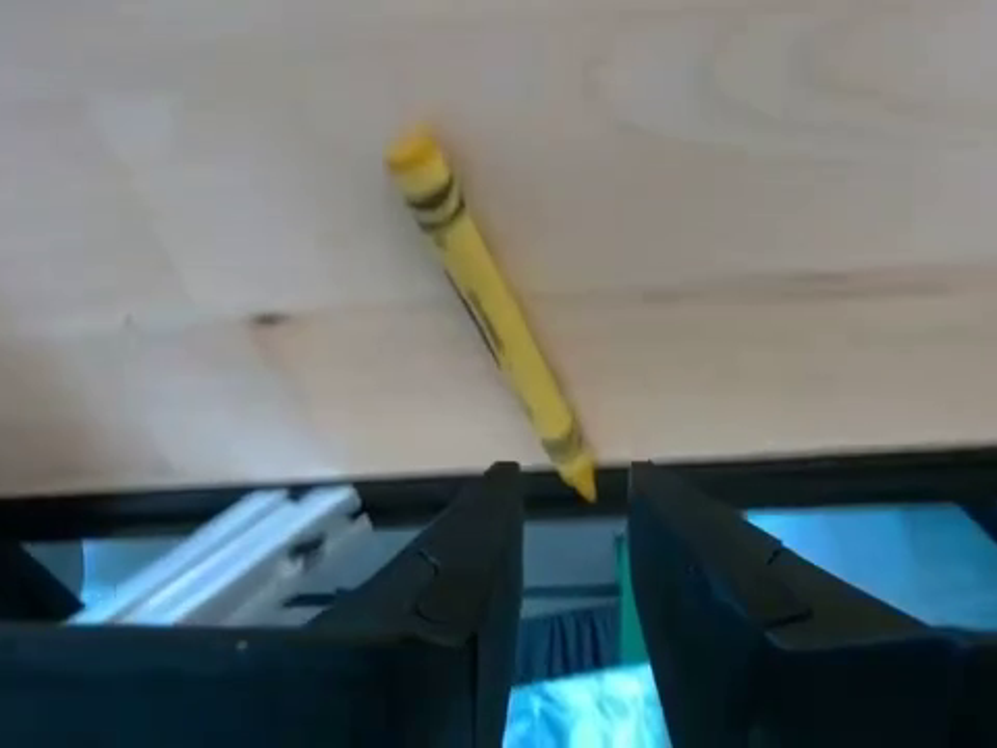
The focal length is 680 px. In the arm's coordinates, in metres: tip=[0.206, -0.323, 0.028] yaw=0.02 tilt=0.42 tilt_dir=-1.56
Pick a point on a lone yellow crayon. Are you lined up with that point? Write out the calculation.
Lone yellow crayon: pixel (482, 312)
Going straight down, the gripper lands at: (570, 357)
Gap right in the picture: about -0.017 m
Gap up in the picture: about 0.013 m
Picture right, in the arm's axes = (cos(yaw), sin(yaw)) = (cos(0.02), sin(0.02)) = (1.000, 0.020)
Picture up, in the arm's axes = (-sin(yaw), cos(yaw)) = (-0.020, 1.000)
Move = gap right * picture right + gap up * picture up = -0.017 * (1.000, 0.020) + 0.013 * (-0.020, 1.000) = (-0.017, 0.013) m
Goal = tip + move = (0.206, -0.323) + (-0.017, 0.013) = (0.189, -0.310) m
Length of the move = sqrt((-0.017)^2 + 0.013^2) = 0.021 m
Lined up (within 0.02 m)? 0.021 >= 0.02, so no
